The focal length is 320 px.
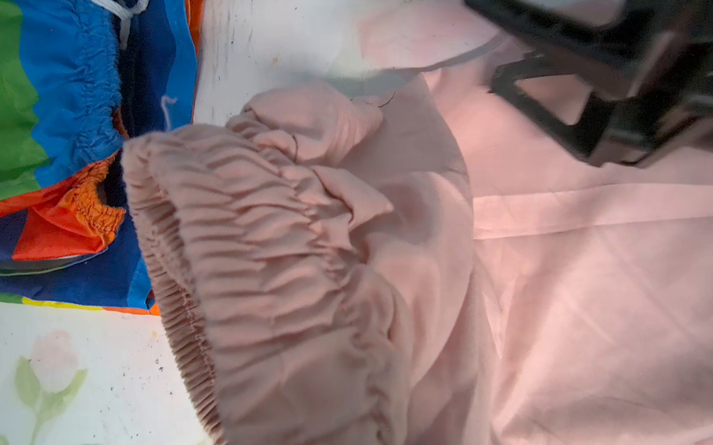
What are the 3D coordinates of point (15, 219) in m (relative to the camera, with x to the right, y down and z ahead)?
(-0.240, -0.002, 0.222)

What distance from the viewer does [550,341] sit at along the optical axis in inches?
9.06

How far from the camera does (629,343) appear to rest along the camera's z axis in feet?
0.757

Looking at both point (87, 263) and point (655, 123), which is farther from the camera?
point (87, 263)

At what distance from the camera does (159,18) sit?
0.253 m

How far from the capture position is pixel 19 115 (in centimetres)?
21.8

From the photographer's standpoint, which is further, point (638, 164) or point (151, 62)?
point (151, 62)

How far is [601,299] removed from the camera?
0.766ft

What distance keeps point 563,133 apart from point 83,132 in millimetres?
304

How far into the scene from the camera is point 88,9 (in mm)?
227

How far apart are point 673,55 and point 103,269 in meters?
0.326

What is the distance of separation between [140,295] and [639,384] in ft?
1.198

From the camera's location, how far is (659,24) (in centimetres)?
9.2

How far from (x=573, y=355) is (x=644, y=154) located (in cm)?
15.6

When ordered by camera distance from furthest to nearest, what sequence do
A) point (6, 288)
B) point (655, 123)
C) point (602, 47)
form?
point (6, 288) > point (655, 123) > point (602, 47)

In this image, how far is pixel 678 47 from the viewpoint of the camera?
0.097m

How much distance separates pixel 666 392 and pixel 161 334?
381mm

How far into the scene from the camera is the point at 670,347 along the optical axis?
0.229 metres

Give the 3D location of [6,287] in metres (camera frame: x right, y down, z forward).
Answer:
(-0.255, 0.044, 0.227)

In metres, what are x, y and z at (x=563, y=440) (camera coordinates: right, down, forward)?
(0.149, 0.146, 0.222)

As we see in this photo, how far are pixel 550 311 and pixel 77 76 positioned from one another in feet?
1.225

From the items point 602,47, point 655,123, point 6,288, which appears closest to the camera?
point 602,47
